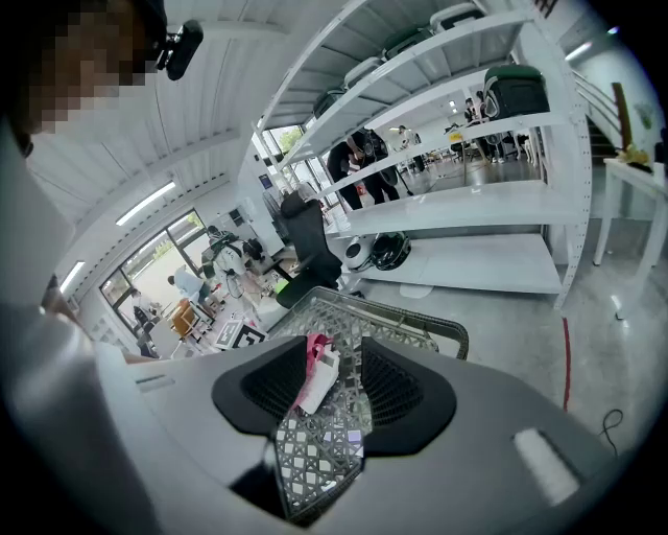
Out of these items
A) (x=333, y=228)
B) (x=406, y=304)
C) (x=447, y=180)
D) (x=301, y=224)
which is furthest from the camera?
(x=447, y=180)

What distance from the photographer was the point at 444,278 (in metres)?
0.976

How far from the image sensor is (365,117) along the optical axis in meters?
1.032

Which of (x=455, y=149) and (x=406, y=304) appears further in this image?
(x=455, y=149)

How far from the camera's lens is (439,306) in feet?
3.238

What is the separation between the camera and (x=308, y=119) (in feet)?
4.514

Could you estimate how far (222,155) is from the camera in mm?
2506

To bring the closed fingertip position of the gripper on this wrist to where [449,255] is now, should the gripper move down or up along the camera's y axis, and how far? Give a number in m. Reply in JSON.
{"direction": "up", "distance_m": 0.100}

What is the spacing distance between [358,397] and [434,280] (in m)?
1.005

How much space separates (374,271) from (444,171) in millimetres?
3635

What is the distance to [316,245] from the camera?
50.27 inches

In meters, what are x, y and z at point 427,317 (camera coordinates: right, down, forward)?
(0.226, 0.137, 0.341)

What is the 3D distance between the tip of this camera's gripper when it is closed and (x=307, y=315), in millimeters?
538

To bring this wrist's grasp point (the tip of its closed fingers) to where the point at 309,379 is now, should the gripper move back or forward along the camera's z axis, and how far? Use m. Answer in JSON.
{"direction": "forward", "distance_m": 0.218}

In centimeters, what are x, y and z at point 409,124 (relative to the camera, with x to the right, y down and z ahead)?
(253.4, -462.3, 403.8)

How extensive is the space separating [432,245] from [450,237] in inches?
7.73

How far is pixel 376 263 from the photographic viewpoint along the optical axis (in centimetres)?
139.5

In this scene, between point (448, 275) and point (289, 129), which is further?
point (289, 129)

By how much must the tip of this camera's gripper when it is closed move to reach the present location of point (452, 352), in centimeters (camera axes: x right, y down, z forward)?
(24.5, 13.2, 14.2)

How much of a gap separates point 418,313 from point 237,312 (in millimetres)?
3082

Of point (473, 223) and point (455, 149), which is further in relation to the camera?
point (455, 149)

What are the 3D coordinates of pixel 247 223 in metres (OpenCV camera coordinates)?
(-2.256, -0.989, 3.723)

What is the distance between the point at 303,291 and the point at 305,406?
999 millimetres

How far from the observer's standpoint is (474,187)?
89.1 centimetres

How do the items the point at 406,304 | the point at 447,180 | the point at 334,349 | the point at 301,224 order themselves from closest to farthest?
the point at 334,349 < the point at 406,304 < the point at 301,224 < the point at 447,180

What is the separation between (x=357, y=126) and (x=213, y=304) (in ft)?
14.339

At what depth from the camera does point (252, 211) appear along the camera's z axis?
154.53 inches
